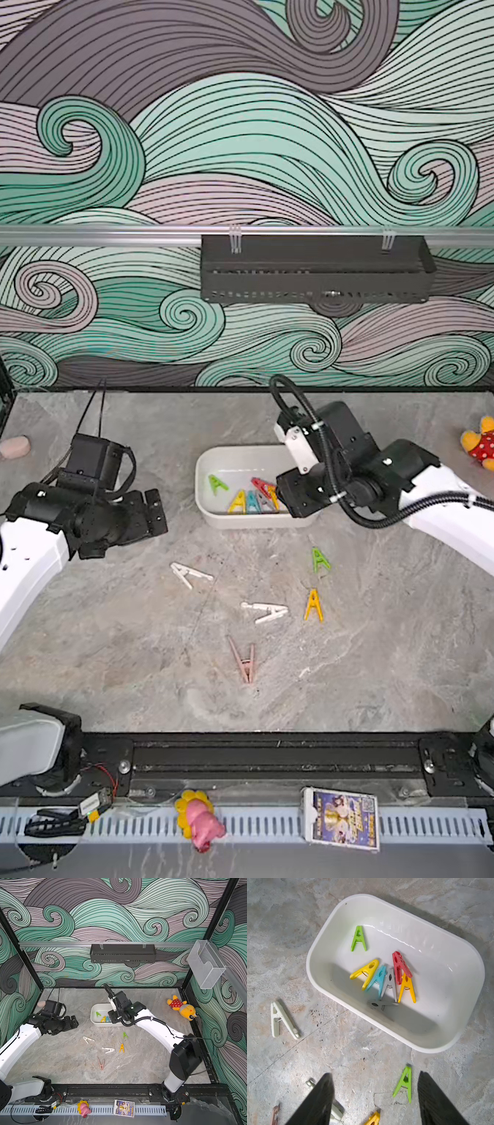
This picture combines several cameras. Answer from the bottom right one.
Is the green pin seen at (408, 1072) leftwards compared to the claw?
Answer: No.
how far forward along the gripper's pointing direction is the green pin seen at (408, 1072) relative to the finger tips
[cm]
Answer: About 11.8 centimetres.
